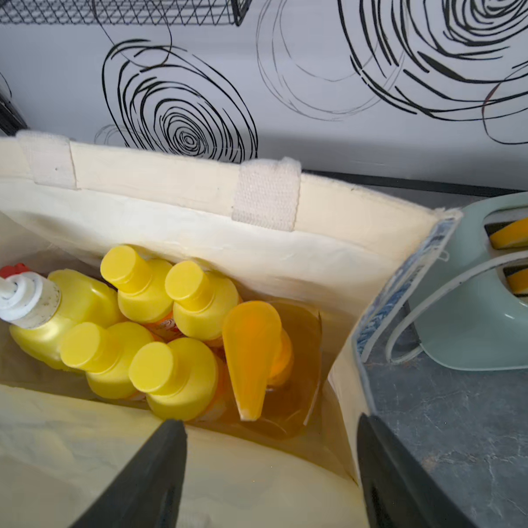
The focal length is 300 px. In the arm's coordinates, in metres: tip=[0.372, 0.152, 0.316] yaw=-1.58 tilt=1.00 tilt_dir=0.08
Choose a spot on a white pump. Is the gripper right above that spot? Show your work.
White pump: at (25, 298)
Spot straight below the gripper: (306, 445)
Offset right in the picture ≈ -0.182 m
Offset up in the picture ≈ 0.077 m
Picture right, in the arm's axes = (cos(yaw), sin(yaw)) = (cos(-1.58), sin(-1.58)) = (-0.009, -1.000)
Picture up, in the arm's axes = (-sin(yaw), cos(yaw)) = (1.000, -0.009)
Move = offset right · picture right + offset up · picture up = -0.182 · (-0.009, -1.000) + 0.077 · (1.000, -0.009) = (0.079, 0.181) m
New position = tip + move = (0.372, 0.152) + (0.079, 0.181) = (0.451, 0.333) m
Distance to move = √(0.079² + 0.181²) = 0.197 m
Lined up (within 0.02 m)? 0.197 ≥ 0.02, so no
